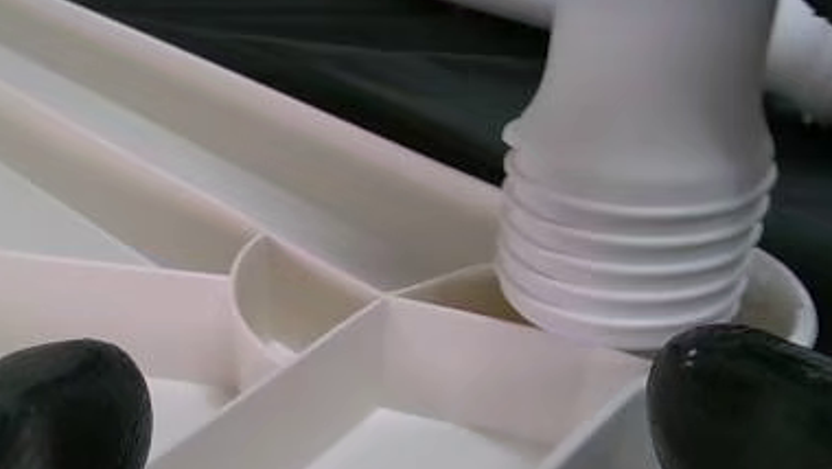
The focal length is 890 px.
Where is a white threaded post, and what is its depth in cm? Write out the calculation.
Location: (649, 152)
Opposite edges: (510, 155), (772, 164)
Size in pixels = √((772 − 510)² + (164 − 155)²) = 262 px
Physical size ≈ 4.8 cm
Depth = focal length × physical size / size in pixels = 890 × 4.8 / 262 = 16.3 cm
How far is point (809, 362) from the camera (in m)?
0.08
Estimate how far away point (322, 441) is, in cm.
18.4
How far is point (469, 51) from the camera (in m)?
0.36
